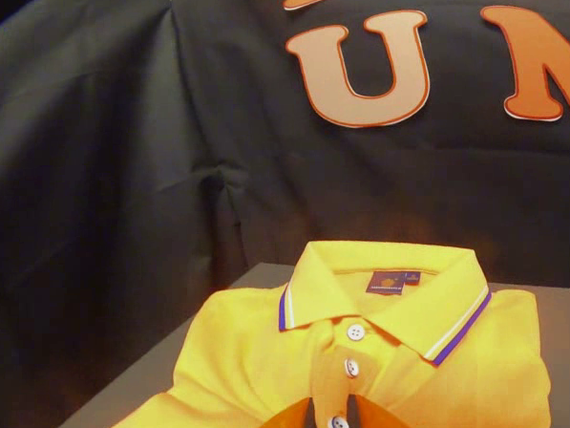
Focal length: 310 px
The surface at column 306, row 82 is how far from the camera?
714 millimeters
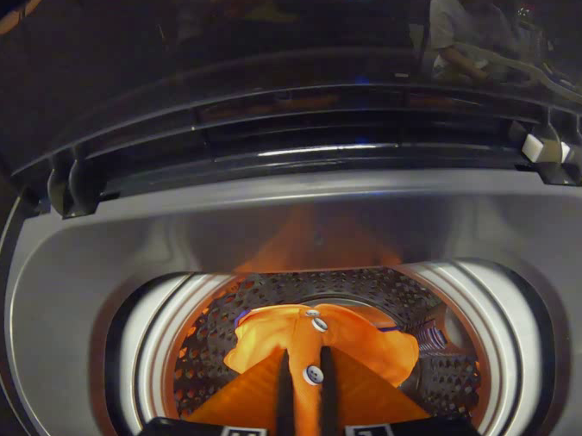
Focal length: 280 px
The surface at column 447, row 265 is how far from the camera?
152 millimeters
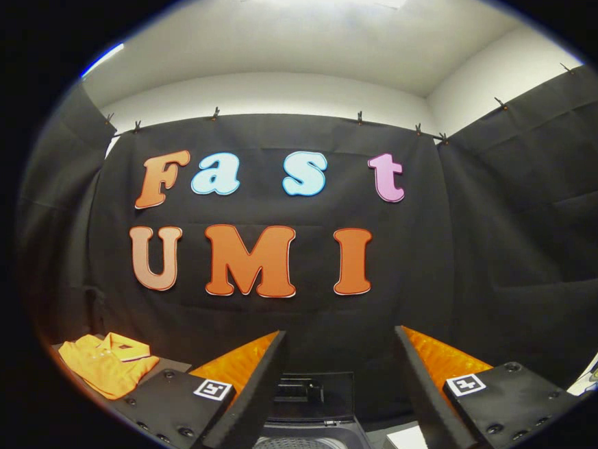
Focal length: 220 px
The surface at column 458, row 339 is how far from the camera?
734 millimeters
